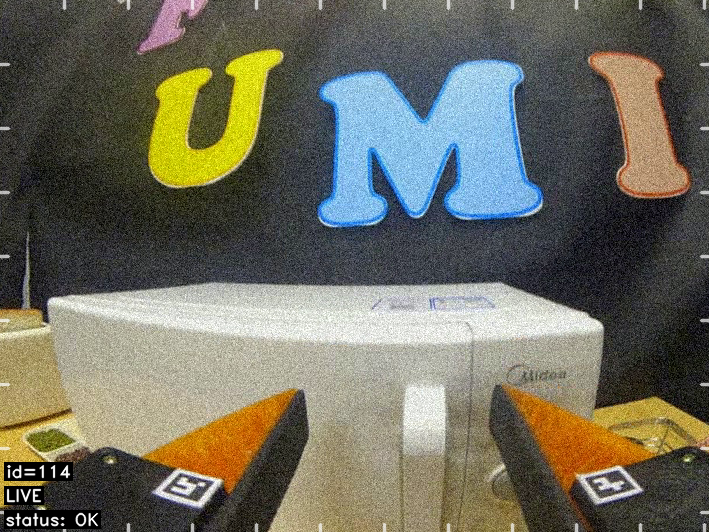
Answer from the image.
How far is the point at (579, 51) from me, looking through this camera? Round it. about 44 cm
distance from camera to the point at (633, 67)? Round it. about 41 cm
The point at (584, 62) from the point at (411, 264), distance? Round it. about 47 cm
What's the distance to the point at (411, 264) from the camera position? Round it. about 52 cm
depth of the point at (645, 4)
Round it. about 39 cm
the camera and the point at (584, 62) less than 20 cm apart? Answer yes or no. no
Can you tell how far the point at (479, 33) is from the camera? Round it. about 49 cm
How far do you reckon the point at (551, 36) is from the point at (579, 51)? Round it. about 6 cm
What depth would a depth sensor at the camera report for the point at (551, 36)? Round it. about 45 cm
